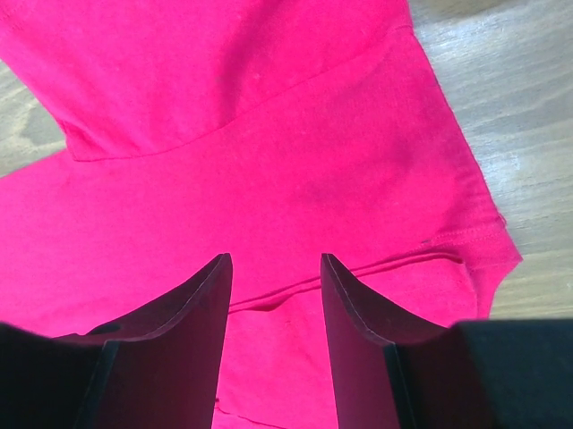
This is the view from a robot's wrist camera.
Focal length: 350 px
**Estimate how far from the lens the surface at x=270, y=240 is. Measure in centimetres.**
22.8 cm.

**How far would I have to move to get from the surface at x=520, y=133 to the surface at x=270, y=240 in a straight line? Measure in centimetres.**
15.0 cm.

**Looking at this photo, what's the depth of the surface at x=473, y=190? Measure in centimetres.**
19.0 cm.

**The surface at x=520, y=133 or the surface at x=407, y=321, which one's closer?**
The surface at x=407, y=321.

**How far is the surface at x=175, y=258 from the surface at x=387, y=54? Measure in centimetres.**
18.6 cm.

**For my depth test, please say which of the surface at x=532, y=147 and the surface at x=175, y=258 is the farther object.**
The surface at x=175, y=258.

